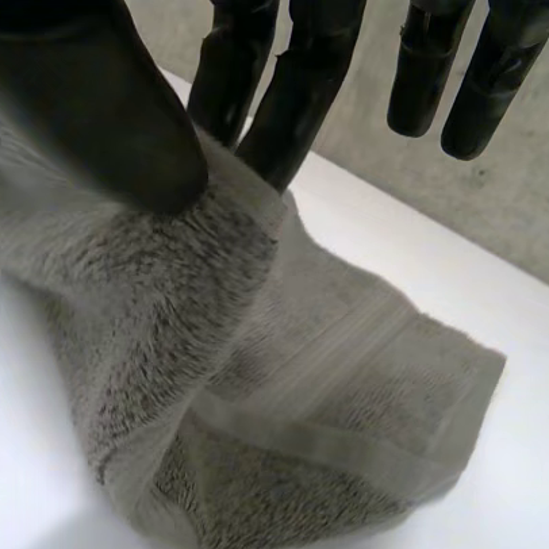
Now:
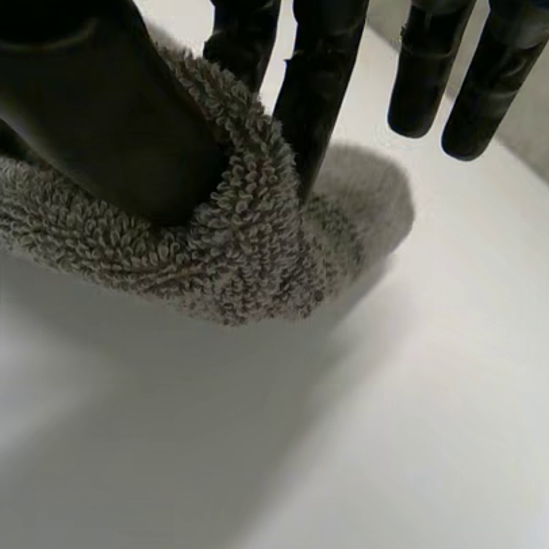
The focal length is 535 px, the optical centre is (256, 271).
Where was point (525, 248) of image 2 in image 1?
[535, 353]
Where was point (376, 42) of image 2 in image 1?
[342, 175]
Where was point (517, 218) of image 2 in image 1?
[518, 323]
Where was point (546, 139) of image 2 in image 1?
[524, 238]
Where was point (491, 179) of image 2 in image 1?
[483, 287]
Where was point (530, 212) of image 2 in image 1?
[529, 313]
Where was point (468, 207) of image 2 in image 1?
[469, 323]
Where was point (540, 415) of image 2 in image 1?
out of view
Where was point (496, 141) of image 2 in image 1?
[477, 246]
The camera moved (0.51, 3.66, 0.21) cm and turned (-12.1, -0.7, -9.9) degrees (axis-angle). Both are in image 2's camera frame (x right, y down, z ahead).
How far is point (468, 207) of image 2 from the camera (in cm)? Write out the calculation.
Same point in image 1: (469, 323)
Lens distortion: small
With the camera's turn undone = (469, 323) rotated by (12.1, 0.7, 9.9) degrees = (473, 247)
Shift in y = 247 − 207 = 40 px
Pixels from centre = 247 − 271 = -24 px
Depth = (focal length × move down − pixels from centre × move ahead) ÷ shift = (535 × 3.66 − (-24) × 0.21) ÷ 40 = (1958.1 − (-5.04)) ÷ 40 = 1963.14 ÷ 40 = 49.1 cm
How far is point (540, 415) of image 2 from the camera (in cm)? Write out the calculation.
Same point in image 1: out of view, so can't triangulate
Depth ≈ 35.6 cm
